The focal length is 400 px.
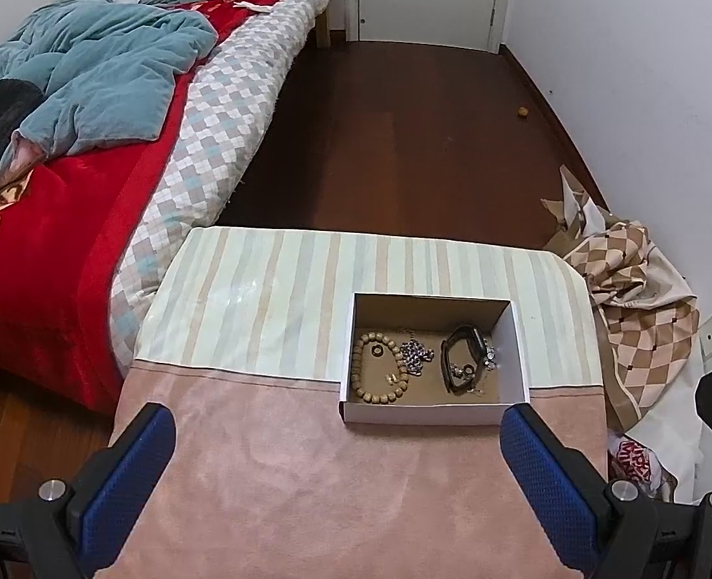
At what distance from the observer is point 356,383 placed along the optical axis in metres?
0.426

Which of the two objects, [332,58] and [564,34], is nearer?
[564,34]

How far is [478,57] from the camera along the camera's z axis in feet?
6.608

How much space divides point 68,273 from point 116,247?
3.16 inches

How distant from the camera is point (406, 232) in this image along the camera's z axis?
1.179m

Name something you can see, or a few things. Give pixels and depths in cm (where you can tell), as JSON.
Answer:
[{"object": "black band", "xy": [462, 363]}, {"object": "striped cloth", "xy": [281, 292], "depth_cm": 49.9}, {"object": "bed", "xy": [87, 188], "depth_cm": 53.7}, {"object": "silvery chain", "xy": [415, 354]}, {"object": "counter", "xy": [333, 499], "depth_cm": 36.0}, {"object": "wooden bead bracelet", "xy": [376, 369]}]

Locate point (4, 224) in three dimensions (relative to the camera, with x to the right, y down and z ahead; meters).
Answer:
(-0.637, -0.121, 0.502)

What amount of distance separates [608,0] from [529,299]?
49.85 inches

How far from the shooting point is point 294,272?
518 mm

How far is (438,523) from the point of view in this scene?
345mm

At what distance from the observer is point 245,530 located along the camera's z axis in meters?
0.336

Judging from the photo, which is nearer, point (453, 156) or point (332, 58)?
point (453, 156)

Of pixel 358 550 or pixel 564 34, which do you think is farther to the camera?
pixel 564 34

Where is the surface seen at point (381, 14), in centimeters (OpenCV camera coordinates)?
(16.9, -161.2, 192.4)

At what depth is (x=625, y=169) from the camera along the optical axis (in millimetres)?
1035

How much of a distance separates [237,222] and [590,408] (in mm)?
1076

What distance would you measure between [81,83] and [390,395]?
862mm

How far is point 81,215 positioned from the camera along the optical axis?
49.8 centimetres
